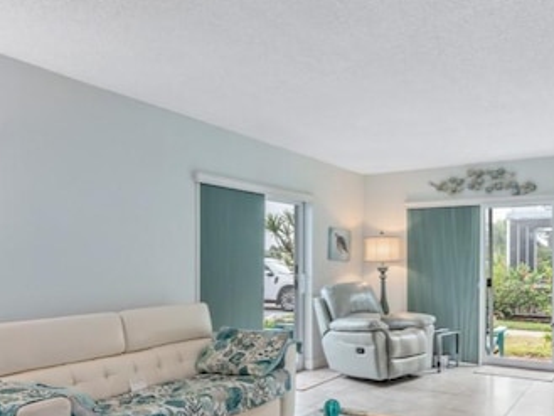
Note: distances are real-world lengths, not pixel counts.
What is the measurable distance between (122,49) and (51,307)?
5.29 ft

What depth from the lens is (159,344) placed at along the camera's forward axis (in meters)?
3.55

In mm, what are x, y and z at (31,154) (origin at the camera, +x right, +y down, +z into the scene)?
(-1465, -307, 3303)

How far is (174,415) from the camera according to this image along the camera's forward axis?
8.80 ft

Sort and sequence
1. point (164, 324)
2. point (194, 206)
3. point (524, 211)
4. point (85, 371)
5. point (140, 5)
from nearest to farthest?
point (140, 5), point (85, 371), point (164, 324), point (194, 206), point (524, 211)

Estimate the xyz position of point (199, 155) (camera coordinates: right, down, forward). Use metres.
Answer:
(-0.62, -0.42, 4.40)

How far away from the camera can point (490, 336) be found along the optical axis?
18.6 feet

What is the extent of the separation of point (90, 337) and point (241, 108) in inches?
78.7

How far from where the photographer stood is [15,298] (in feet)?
10.2

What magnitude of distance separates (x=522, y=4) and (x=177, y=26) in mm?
1678

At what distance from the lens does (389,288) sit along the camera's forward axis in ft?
21.1

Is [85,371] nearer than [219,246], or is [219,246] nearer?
[85,371]

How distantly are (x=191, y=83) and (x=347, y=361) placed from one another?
310 cm

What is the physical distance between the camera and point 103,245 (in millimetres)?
3607

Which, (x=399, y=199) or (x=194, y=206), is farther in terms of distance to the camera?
(x=399, y=199)

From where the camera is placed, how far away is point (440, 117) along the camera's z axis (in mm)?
4081

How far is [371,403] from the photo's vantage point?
165 inches

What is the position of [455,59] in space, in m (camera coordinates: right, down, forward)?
(1.06, -0.86, 2.95)

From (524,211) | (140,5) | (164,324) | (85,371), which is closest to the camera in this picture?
(140,5)

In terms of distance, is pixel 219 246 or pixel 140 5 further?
pixel 219 246

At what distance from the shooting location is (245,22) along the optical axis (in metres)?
2.65

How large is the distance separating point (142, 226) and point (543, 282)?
4372 mm

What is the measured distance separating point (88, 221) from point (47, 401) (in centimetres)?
152
